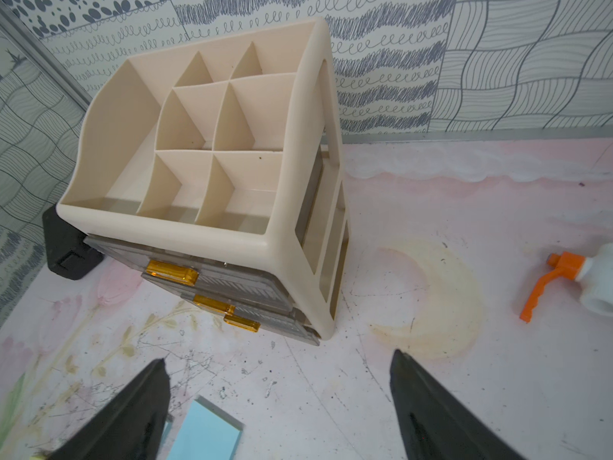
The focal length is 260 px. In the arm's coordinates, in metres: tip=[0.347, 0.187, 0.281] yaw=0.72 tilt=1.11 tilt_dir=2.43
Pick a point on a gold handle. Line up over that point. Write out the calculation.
Gold handle: at (177, 273)
Going straight down, the gripper lands at: (339, 410)
Gap right in the image ≈ -0.093 m
Gap up in the image ≈ 0.071 m
Image right, in the arm's axes = (cos(yaw), sin(yaw)) = (cos(0.72), sin(0.72)) = (0.752, 0.659)
Image up, in the arm's axes = (-sin(yaw), cos(yaw)) = (-0.659, 0.752)
Move = gap right * image right + gap up * image up = -0.093 * (0.752, 0.659) + 0.071 * (-0.659, 0.752) = (-0.117, -0.008) m
New position = tip + move = (0.347, 0.187) + (-0.117, -0.008) = (0.230, 0.179) m
Distance to move = sqrt((-0.117)^2 + (-0.008)^2) = 0.117 m
Already lined up (within 0.02 m)? 0.117 >= 0.02, so no
